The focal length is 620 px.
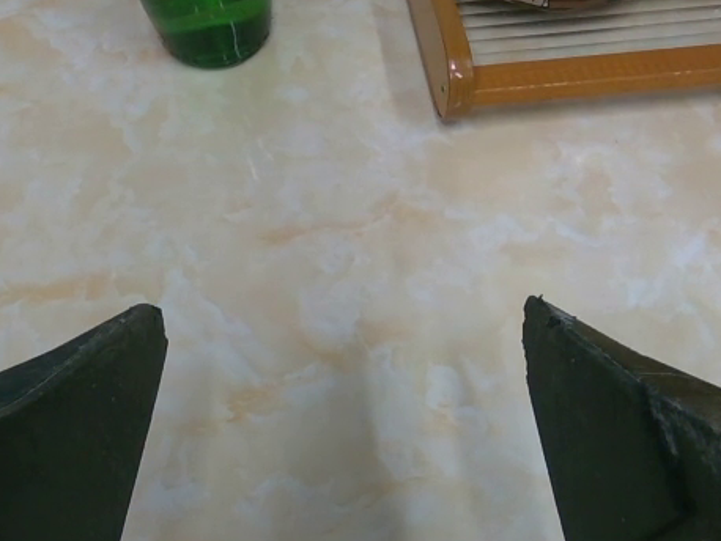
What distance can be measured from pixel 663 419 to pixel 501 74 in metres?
0.22

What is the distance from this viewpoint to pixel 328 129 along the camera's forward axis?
0.29m

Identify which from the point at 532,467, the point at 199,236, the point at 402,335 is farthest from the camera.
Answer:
the point at 199,236

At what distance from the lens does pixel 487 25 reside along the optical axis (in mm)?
318

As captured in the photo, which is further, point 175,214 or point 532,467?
point 175,214

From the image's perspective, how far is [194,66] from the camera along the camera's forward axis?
31.0 centimetres

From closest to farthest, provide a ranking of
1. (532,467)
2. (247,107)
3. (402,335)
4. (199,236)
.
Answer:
(532,467) < (402,335) < (199,236) < (247,107)

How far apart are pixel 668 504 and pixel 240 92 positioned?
0.27m

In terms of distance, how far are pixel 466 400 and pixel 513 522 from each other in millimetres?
43

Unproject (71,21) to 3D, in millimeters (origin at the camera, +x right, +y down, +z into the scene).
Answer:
(-164, -142, 334)

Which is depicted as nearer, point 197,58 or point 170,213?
point 170,213

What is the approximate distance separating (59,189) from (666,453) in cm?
27.0

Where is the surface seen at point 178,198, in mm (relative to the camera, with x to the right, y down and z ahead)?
(-82, -32, 273)

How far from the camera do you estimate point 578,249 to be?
25.9 cm

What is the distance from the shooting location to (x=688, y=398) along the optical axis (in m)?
0.09

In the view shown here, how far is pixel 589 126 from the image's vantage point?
0.953 feet

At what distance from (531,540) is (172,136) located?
0.23m

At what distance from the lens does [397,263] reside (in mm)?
256

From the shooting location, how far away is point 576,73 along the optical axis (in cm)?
27.4

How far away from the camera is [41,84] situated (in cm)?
31.0

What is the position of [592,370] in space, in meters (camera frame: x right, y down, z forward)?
(0.040, 0.017, 0.108)

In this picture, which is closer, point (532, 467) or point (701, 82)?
point (532, 467)

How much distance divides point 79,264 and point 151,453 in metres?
0.09
